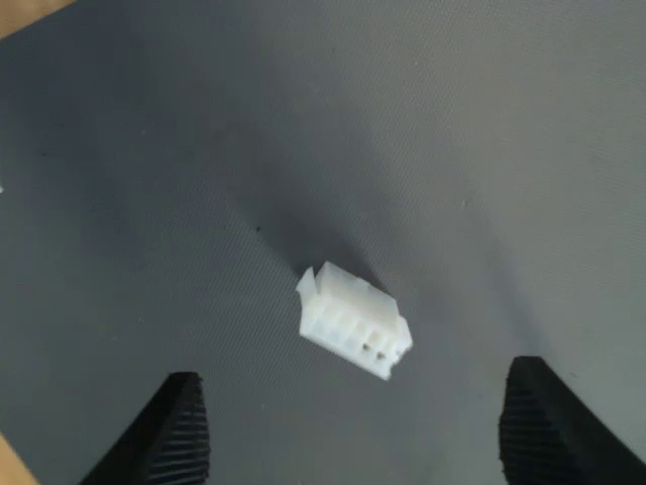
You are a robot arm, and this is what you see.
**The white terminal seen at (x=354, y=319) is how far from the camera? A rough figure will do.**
About 0.14 m from the camera.

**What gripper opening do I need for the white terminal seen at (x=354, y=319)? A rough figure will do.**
Just about 0.03 m.

